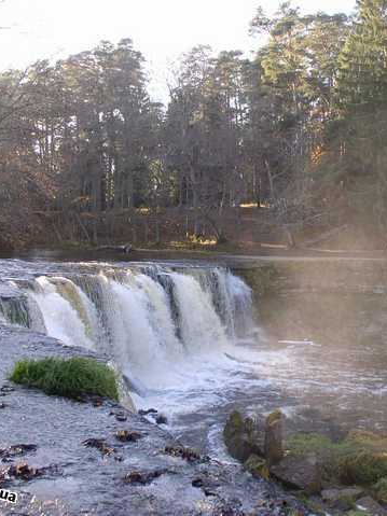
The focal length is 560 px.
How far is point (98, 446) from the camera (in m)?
5.074
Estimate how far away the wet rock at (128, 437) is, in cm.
535.2
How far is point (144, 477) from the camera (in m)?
4.520
